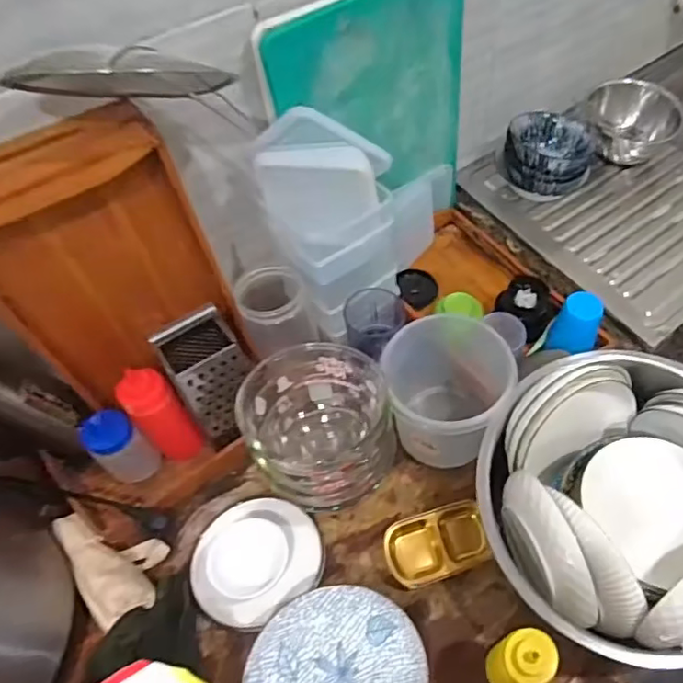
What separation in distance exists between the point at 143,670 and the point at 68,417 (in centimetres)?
40.2

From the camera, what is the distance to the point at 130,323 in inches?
31.43

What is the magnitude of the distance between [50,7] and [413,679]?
2.522 feet

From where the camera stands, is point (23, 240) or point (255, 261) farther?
point (255, 261)

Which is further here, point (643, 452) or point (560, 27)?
point (560, 27)

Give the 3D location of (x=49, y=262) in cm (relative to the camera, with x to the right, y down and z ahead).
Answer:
(-29.4, -7.7, 68.0)

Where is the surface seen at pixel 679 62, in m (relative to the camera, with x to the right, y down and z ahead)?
(0.793, -0.648, 1.288)

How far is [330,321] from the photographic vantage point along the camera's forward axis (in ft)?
2.854

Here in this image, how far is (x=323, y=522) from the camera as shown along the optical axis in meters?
0.806

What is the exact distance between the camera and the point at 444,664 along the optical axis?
68.3 cm

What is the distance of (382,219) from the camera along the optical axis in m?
0.785

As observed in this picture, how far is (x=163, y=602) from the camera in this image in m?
0.741

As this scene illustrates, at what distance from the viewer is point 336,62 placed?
73.8cm

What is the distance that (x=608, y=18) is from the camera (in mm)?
1082

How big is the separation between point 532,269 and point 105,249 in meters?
0.638

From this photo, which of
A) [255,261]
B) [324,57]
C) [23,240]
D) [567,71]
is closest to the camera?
[23,240]

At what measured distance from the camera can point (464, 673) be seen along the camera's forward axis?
67.6 cm

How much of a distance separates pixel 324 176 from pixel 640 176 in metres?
0.684

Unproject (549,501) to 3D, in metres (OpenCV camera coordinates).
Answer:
(0.226, 0.175, 0.586)

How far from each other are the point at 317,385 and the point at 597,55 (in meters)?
0.889

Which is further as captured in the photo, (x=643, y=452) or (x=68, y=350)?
(x=68, y=350)

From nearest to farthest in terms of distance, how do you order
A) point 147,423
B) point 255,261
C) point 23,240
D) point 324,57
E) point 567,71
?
point 23,240
point 324,57
point 147,423
point 255,261
point 567,71

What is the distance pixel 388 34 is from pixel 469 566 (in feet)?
2.224
